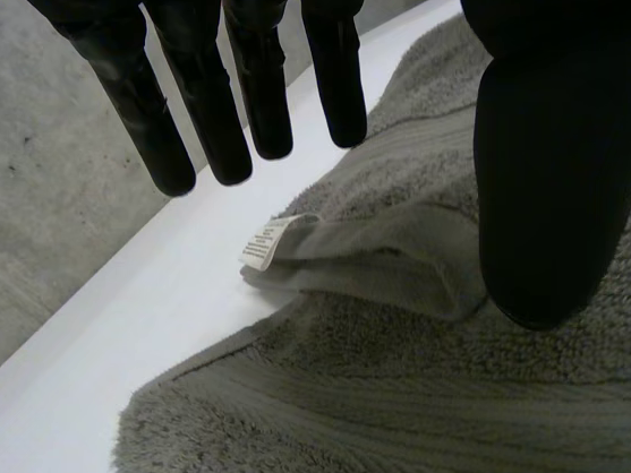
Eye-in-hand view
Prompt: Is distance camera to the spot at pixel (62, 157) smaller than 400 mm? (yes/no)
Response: No.

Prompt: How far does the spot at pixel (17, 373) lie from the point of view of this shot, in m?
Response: In camera coordinates, the spot at pixel (17, 373) has a depth of 0.440 m.

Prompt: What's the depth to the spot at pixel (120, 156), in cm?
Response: The estimated depth of the spot at pixel (120, 156) from the camera is 62.0 cm.

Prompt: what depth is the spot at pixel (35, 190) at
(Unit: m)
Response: The spot at pixel (35, 190) sits 0.547 m from the camera.

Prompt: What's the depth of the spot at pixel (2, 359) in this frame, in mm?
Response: In camera coordinates, the spot at pixel (2, 359) has a depth of 508 mm.

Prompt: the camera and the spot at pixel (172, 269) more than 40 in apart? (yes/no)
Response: No.

